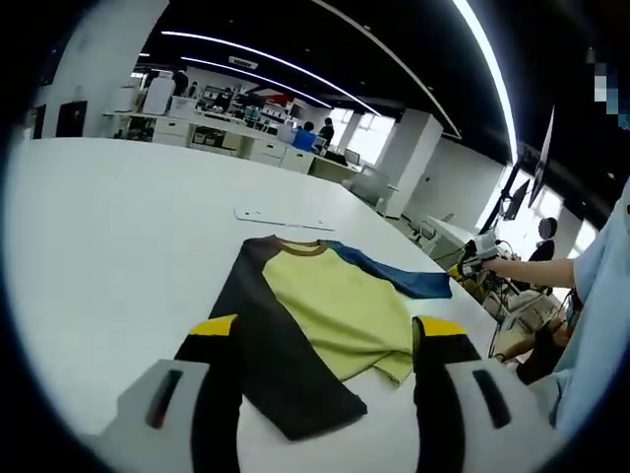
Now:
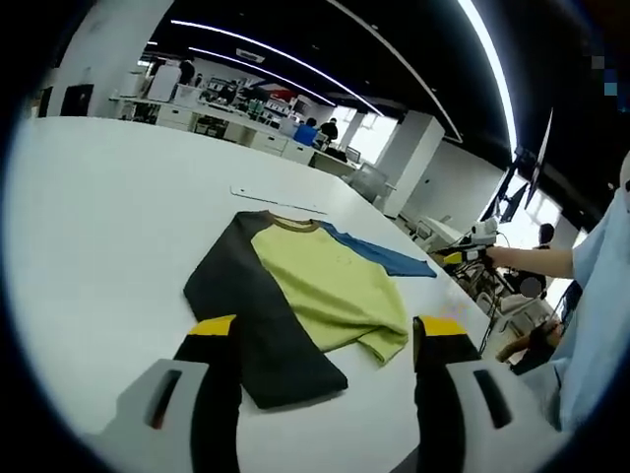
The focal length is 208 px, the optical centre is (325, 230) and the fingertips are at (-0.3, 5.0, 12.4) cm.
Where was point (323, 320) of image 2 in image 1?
[339, 350]
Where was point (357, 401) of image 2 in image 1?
[376, 425]
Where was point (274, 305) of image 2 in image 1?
[290, 339]
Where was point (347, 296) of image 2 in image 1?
[360, 322]
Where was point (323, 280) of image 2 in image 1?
[336, 307]
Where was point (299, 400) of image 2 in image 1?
[323, 429]
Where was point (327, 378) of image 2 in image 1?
[346, 405]
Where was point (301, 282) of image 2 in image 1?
[315, 312]
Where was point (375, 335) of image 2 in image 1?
[389, 359]
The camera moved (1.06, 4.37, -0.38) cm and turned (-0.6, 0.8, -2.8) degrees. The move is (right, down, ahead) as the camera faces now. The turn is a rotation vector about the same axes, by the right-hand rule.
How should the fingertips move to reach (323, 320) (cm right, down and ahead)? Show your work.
In image 1: (339, 350)
Lens distortion: too large to triangulate
Estimated depth ≈ 25.6 cm
Right of the camera ≈ -0.3 cm
Down from the camera ≈ 11.9 cm
Offset = (right, down, depth) − fingertips = (-0.3, 11.9, 25.6) − (-0.3, 5.0, 12.4) = (0.0, 6.9, 13.2) cm
Would the fingertips close on that exact spot? no
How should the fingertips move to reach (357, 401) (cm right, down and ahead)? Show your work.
In image 1: (376, 425)
Lens distortion: too large to triangulate
Estimated depth ≈ 17.1 cm
Right of the camera ≈ 3.6 cm
Down from the camera ≈ 19.0 cm
Offset = (right, down, depth) − fingertips = (3.6, 19.0, 17.1) − (-0.3, 5.0, 12.4) = (3.9, 14.0, 4.7) cm
Would the fingertips close on that exact spot? no
